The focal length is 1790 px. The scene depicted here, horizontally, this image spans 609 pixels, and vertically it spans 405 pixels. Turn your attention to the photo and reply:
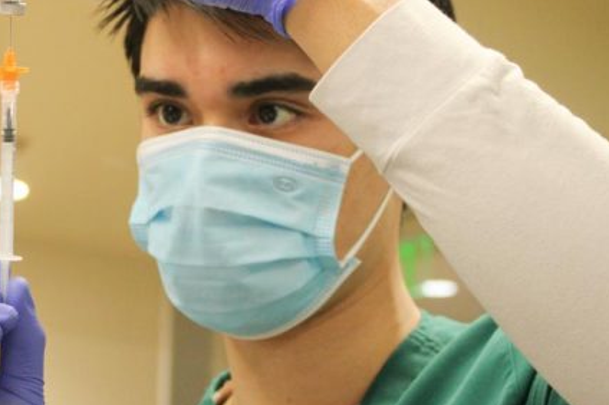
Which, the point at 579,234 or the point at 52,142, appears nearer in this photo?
the point at 579,234

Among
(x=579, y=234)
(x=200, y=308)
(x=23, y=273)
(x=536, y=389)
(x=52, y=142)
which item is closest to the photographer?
(x=579, y=234)

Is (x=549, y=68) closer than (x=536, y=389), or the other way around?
(x=536, y=389)

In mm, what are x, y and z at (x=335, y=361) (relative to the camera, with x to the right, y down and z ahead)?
(26, 135, 1525)

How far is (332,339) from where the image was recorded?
1.54m

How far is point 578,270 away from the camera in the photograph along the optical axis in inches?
37.4

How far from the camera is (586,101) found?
15.3 ft

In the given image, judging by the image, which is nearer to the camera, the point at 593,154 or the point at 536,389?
the point at 593,154

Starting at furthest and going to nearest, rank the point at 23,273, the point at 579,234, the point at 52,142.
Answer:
the point at 23,273, the point at 52,142, the point at 579,234

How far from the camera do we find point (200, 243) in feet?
5.02

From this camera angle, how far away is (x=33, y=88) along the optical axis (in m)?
4.21

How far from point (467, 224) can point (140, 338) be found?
5.34 meters

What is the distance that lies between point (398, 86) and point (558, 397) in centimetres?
31

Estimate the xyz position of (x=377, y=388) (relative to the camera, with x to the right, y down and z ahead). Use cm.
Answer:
(6, 15, 149)

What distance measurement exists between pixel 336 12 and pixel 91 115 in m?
3.50

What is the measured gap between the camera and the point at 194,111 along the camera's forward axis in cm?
153

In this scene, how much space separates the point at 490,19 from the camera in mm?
4373

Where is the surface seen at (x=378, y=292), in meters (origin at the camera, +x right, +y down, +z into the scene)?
(0.06, 0.08, 1.57)

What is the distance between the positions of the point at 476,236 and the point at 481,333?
0.48 metres

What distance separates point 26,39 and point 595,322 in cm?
300

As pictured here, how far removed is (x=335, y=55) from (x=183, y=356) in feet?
17.2

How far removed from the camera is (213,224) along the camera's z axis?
5.03 feet

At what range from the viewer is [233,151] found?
1509 mm
